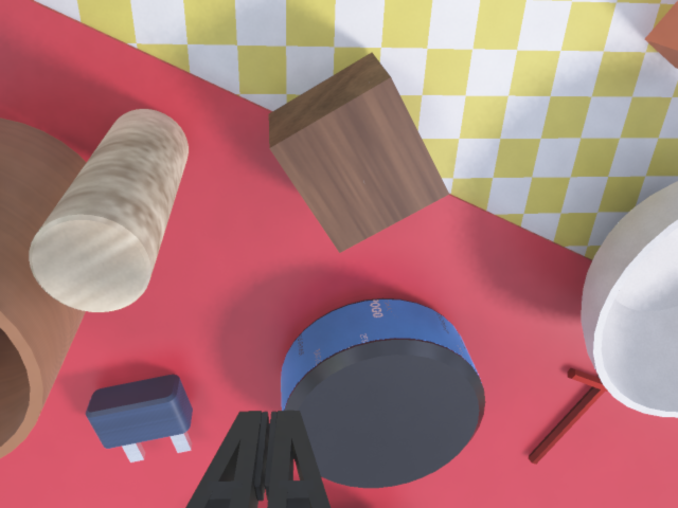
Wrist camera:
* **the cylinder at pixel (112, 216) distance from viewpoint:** 128mm.
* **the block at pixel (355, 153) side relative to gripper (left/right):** Right.
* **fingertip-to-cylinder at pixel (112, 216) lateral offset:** Left: 36mm.
